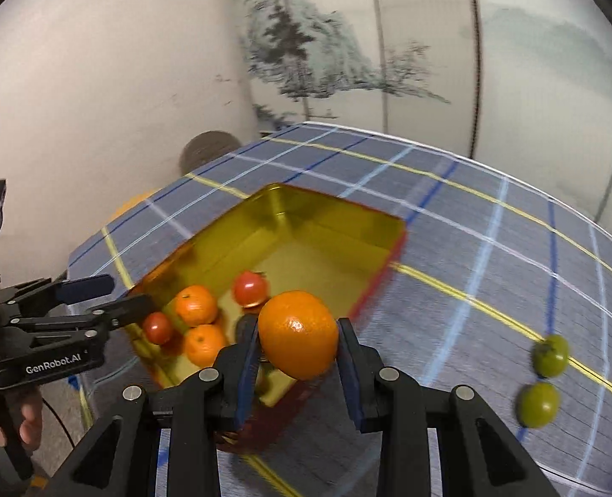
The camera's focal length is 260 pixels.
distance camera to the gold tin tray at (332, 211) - 29 centimetres
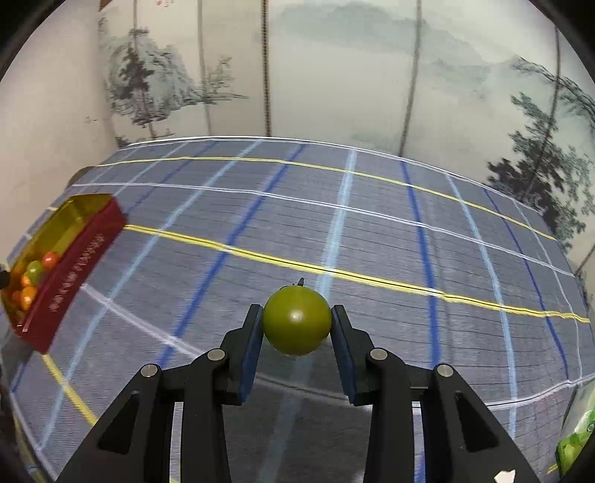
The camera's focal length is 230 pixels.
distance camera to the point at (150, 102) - 97 centimetres
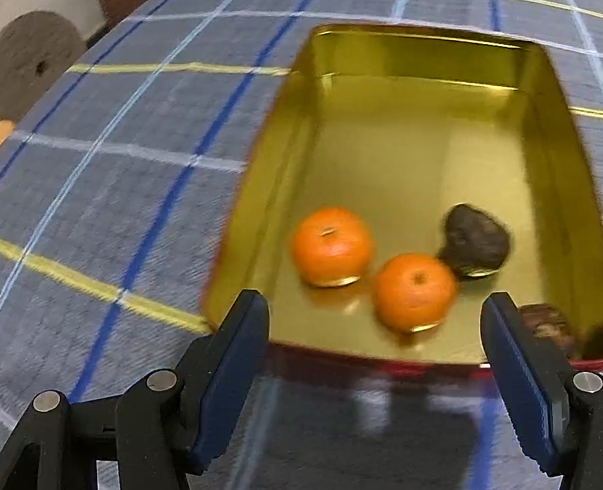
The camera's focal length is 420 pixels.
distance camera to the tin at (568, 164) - 20 centimetres
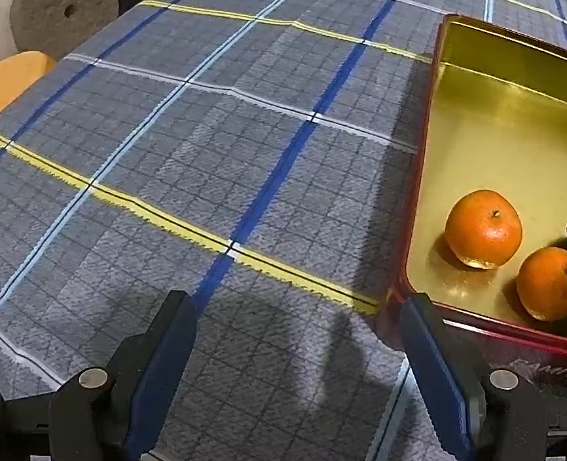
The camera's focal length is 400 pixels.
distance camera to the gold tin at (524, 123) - 25 centimetres
